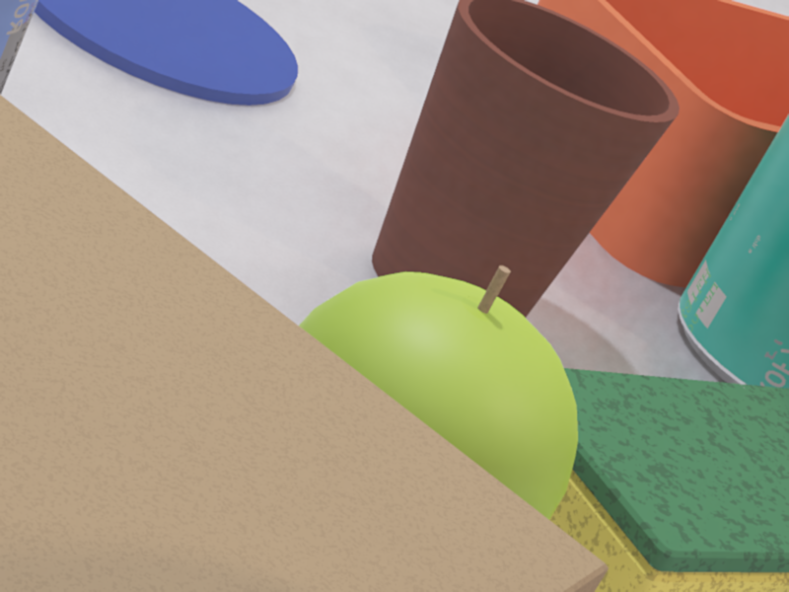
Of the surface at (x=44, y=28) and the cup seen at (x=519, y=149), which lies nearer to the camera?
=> the cup seen at (x=519, y=149)
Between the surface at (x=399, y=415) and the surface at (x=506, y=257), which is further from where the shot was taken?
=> the surface at (x=506, y=257)
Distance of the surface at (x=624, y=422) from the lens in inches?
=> 18.7 inches
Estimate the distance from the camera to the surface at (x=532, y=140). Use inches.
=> 20.1 inches
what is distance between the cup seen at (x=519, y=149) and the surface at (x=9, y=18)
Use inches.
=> 5.1 inches
